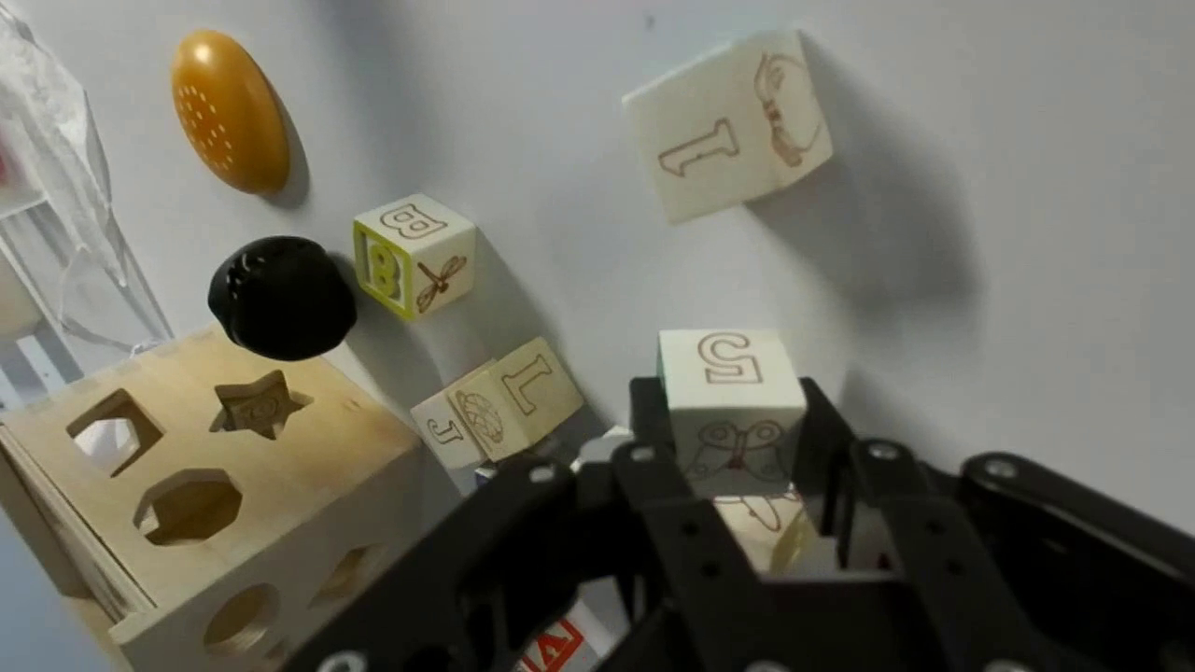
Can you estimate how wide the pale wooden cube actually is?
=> 2.9 cm.
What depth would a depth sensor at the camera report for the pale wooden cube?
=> 15.8 cm.
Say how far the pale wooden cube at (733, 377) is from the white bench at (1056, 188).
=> 7.4 cm.
